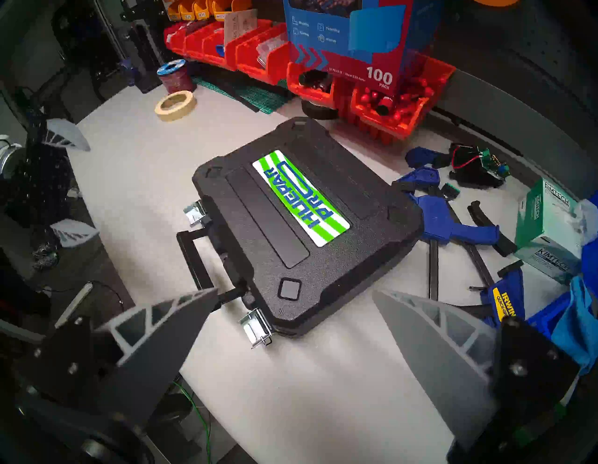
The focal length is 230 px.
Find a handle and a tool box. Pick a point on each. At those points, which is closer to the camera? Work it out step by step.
Handle: pixel (185, 237), depth ≈ 29.6 cm
Tool box: pixel (304, 226), depth ≈ 25.2 cm
Comparison: 25.2 < 29.6
Answer: tool box
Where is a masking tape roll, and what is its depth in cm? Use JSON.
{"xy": [175, 105], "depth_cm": 61.3}
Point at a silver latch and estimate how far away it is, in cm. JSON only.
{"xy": [254, 324], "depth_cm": 26.2}
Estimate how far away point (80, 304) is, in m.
1.303
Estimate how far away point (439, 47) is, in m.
0.318
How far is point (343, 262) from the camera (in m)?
0.228
